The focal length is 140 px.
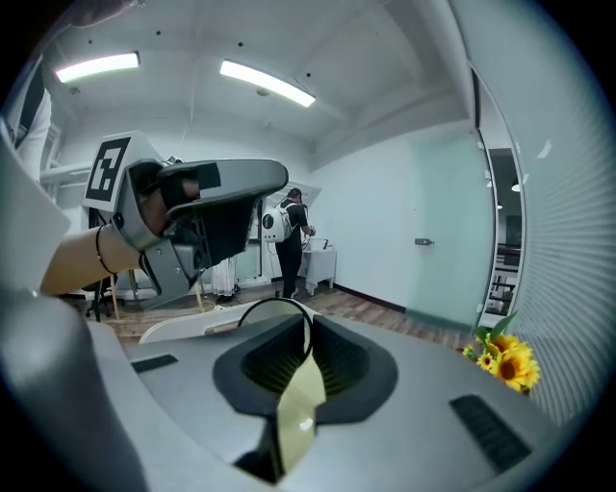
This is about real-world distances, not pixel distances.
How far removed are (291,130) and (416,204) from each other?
8.112 ft

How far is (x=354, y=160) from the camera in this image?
1.987 m

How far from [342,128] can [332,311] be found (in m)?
2.905

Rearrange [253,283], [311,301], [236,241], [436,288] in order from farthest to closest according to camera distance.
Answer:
[253,283], [311,301], [436,288], [236,241]

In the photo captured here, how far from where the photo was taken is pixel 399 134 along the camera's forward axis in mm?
1394

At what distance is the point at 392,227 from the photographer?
1.654 meters

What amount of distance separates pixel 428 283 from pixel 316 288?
1.625 metres

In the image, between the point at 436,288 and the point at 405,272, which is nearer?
the point at 436,288

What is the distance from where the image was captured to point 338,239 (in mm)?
2370

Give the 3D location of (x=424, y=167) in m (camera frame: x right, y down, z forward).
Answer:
(1.258, -0.864, 1.249)

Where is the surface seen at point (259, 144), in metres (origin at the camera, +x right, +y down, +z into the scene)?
(-0.878, -1.720, 2.101)

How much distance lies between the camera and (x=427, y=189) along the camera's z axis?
1.268 meters

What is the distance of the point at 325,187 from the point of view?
251.9cm

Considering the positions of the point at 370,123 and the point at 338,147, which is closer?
the point at 370,123

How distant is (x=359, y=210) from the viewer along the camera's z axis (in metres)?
2.016

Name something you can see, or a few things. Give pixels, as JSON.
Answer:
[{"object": "cup", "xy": [274, 303]}, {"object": "person", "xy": [290, 241]}]

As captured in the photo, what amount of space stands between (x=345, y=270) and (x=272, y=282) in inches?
52.03

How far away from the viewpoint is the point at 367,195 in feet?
6.218
